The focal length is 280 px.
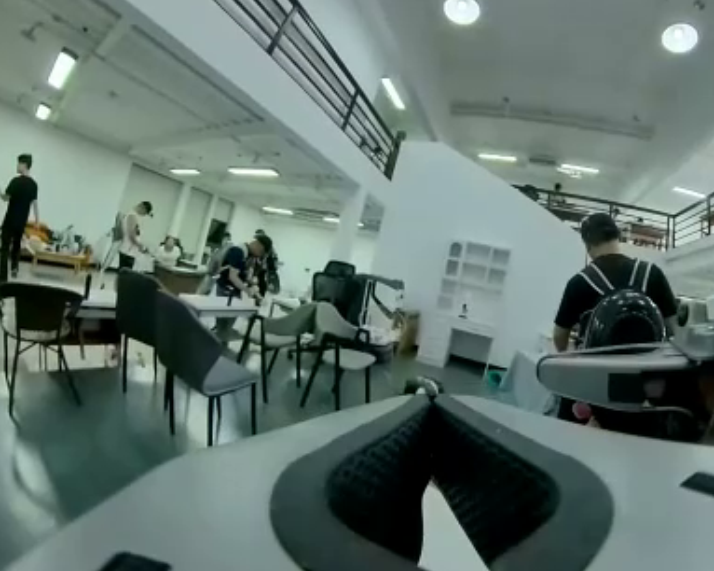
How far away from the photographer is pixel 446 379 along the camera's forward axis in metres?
3.61

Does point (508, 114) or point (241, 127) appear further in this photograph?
point (508, 114)

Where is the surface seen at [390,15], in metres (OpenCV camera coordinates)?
(0.298, -4.609, 3.647)

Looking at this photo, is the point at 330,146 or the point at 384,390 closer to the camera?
the point at 384,390

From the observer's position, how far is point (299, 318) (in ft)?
7.32

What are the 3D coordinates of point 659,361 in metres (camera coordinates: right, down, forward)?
(0.177, 0.053, 0.109)

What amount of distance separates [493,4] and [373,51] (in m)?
2.38

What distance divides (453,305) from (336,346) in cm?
288.9

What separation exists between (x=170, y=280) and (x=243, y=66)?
3.60 metres

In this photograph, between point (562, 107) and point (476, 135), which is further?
point (476, 135)

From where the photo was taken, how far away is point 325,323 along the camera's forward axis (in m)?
2.32

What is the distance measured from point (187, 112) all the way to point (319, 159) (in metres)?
2.15

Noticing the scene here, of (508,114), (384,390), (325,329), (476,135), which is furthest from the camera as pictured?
(476,135)

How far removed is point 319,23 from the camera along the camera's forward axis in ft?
9.61

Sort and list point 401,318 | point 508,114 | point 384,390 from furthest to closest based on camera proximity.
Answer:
point 508,114
point 401,318
point 384,390

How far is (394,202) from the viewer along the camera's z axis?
514.1 cm

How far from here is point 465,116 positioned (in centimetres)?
677.7

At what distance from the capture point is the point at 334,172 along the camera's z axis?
408.3 centimetres

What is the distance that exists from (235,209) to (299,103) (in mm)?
4565

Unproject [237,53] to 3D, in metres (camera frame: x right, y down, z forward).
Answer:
(-1.195, -2.011, 2.080)

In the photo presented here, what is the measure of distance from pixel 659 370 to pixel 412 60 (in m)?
6.55

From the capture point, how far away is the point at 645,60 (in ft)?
8.29

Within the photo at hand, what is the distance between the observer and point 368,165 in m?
4.43
